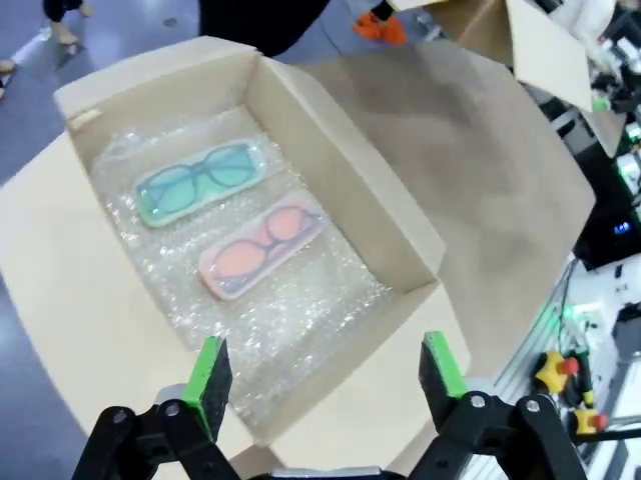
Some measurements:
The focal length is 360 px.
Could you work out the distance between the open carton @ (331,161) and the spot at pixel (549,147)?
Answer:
728 millimetres
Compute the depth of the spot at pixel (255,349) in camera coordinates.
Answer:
385 millimetres
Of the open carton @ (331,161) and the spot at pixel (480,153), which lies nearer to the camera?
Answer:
the open carton @ (331,161)
